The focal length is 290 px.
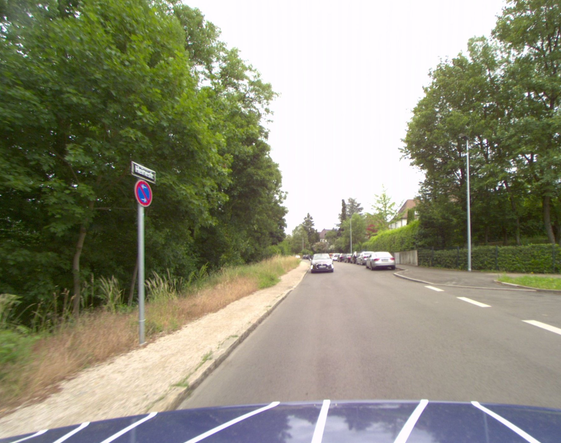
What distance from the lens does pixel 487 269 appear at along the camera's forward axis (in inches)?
580

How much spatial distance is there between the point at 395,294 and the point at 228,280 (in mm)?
7255

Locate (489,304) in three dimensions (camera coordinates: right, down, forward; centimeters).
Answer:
(606, 236, 731)

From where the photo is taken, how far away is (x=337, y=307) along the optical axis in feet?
27.3

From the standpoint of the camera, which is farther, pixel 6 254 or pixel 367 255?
pixel 367 255

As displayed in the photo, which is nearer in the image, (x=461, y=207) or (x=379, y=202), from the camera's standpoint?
(x=461, y=207)

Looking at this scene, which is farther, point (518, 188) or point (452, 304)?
point (518, 188)

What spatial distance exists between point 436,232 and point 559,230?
815 centimetres

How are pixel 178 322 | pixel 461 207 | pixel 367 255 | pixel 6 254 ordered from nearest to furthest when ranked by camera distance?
pixel 178 322
pixel 6 254
pixel 461 207
pixel 367 255

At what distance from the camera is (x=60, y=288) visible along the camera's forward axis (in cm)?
954

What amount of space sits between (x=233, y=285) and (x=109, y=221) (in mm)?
4671

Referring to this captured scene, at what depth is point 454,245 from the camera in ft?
66.7

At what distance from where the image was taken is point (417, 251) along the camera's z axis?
2157 centimetres

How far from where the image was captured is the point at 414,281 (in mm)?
13088

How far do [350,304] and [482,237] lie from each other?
19.2 m

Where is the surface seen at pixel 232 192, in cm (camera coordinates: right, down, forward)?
(-298, -179, 2007)

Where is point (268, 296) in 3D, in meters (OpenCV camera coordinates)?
(-0.40, 2.80, 10.71)

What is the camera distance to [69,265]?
8.94 metres

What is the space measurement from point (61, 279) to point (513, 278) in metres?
17.2

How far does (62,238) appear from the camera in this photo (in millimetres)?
7802

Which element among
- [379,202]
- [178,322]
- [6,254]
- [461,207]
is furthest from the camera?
[379,202]

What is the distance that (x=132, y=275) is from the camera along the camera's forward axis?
42.2 feet

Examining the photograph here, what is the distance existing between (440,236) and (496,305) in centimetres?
1603
